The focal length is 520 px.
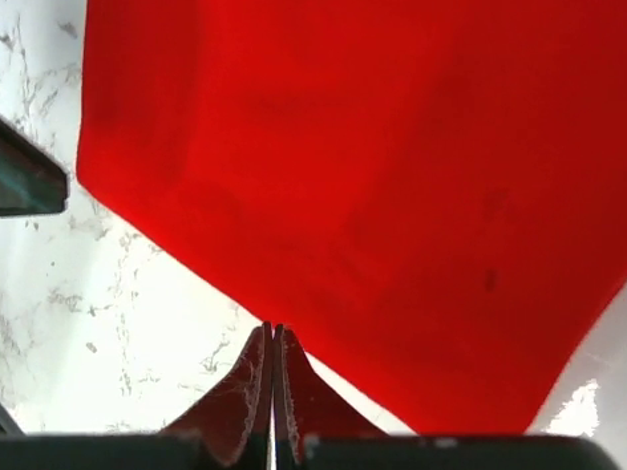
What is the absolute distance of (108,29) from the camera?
23.5 cm

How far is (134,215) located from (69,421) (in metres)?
0.190

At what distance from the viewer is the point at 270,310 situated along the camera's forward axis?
0.212 meters

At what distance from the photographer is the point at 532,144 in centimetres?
15.6

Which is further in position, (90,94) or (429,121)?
(90,94)

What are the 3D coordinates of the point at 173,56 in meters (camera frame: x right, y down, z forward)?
(-0.059, -0.075, 0.220)

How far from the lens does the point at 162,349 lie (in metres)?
0.276

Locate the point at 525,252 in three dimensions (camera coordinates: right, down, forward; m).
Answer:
(0.064, 0.006, 0.161)

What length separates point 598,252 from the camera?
15.3 centimetres

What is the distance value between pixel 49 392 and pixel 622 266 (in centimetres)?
35.9

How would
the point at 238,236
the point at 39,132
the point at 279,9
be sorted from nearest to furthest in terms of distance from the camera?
the point at 279,9 → the point at 238,236 → the point at 39,132

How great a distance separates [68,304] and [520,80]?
28.5 cm

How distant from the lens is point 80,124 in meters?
0.257

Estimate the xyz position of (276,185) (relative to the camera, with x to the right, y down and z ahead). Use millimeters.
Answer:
(-14, -19, 203)

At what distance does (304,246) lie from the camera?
0.199 meters

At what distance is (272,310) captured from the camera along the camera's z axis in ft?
0.693

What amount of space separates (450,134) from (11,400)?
1.304ft

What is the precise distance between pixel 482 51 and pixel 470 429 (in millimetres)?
120

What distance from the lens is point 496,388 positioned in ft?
0.551

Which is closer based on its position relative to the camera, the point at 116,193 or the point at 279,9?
the point at 279,9

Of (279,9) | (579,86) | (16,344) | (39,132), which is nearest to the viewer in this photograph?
(579,86)

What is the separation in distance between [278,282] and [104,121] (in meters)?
0.121

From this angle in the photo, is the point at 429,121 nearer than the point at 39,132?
Yes
